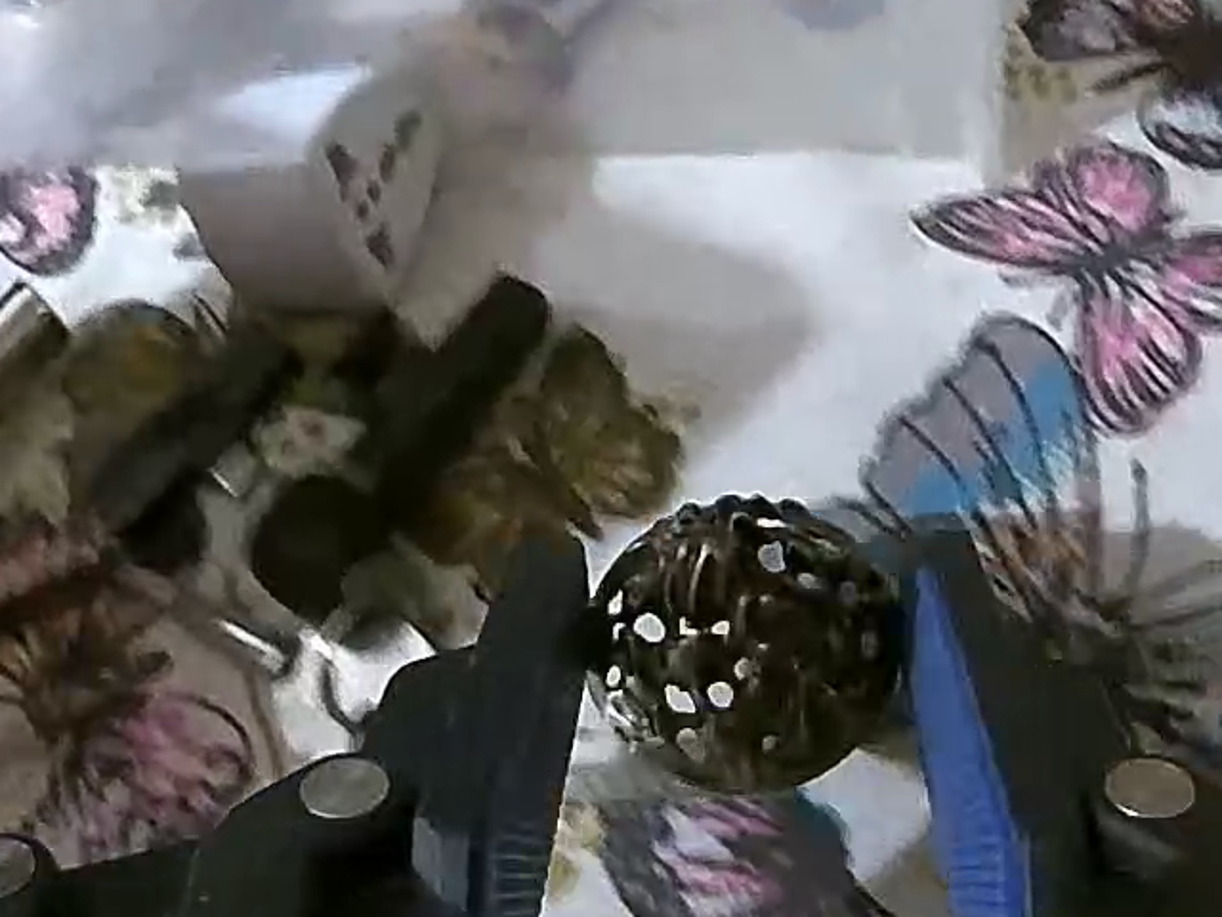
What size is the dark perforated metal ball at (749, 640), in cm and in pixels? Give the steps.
Actual size ≈ 2.9 cm
Endpoints: (640, 750), (849, 541)
Size in pixels = √((849 − 640)² + (750 − 541)²) = 296 px
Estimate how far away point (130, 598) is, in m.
0.161
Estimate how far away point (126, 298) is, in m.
0.206
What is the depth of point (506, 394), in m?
0.178
